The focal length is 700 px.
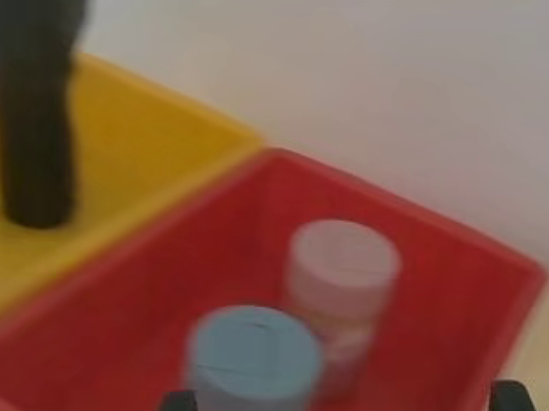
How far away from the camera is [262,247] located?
46.3 centimetres

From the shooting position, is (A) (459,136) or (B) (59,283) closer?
(B) (59,283)

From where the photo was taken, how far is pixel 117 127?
519 millimetres

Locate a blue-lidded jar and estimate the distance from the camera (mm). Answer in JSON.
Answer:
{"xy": [249, 390], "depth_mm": 264}

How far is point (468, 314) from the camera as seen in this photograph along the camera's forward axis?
1.293ft

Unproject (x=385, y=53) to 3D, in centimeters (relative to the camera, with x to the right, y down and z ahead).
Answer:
(6.9, -9.3, 42.9)

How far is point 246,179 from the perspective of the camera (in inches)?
16.73

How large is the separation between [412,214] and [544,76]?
0.348ft

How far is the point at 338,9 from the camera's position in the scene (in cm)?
43.5

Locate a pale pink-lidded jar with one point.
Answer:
[341,277]

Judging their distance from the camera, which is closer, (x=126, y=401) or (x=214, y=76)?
(x=126, y=401)

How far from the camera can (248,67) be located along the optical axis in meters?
0.490

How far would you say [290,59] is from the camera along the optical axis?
46.7 centimetres

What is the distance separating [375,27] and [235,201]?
0.136 m

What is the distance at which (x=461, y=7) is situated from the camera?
0.393 meters

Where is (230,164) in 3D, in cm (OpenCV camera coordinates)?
(-2.6, -2.4, 43.0)

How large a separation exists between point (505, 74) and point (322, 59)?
0.390 feet

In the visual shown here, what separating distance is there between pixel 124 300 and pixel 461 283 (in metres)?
0.188
